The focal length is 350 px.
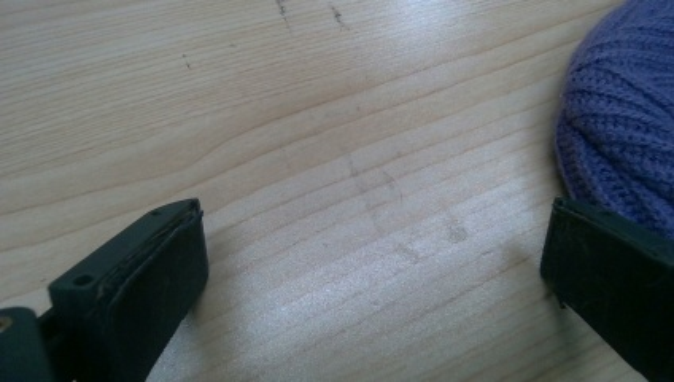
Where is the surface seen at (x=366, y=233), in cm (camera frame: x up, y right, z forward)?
(-1.2, 0.9, 10.3)

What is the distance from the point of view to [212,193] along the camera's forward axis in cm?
10.9

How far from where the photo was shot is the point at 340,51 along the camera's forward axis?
0.14 m

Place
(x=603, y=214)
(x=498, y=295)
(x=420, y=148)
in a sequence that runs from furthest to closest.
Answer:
1. (x=420, y=148)
2. (x=498, y=295)
3. (x=603, y=214)

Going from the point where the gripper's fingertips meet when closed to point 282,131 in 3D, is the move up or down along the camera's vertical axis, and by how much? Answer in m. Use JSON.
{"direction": "up", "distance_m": 0.028}

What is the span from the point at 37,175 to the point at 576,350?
16.8cm

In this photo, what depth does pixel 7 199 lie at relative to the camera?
0.358 ft

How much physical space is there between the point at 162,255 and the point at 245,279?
0.03 m

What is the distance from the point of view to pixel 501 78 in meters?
0.13

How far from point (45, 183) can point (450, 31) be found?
0.16 meters

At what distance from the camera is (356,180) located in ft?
0.36

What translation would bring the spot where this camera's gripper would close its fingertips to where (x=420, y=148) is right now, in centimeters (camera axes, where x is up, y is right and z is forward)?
(2.2, 1.8, 0.2)

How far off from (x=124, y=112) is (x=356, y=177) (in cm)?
8.8

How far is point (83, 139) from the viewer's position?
0.12m

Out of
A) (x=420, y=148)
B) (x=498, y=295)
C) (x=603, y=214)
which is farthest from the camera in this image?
(x=420, y=148)

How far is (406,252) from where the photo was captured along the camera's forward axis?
0.328 ft

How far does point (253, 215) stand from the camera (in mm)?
106

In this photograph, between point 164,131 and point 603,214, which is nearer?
point 603,214

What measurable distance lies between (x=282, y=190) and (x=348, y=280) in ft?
0.12

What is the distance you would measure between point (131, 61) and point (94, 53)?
17 millimetres

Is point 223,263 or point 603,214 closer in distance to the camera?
point 603,214

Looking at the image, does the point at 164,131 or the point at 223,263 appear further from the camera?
the point at 164,131

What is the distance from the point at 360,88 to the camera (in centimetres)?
12.7

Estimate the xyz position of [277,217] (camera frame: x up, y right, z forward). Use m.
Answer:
(-0.008, -0.018, 0.105)

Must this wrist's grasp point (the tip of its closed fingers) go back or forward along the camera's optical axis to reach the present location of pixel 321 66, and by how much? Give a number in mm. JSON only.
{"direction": "forward", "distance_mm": 19}

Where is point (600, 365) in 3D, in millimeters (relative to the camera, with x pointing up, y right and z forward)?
(-44, 66, 86)

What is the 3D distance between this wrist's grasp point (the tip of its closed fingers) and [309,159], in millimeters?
26
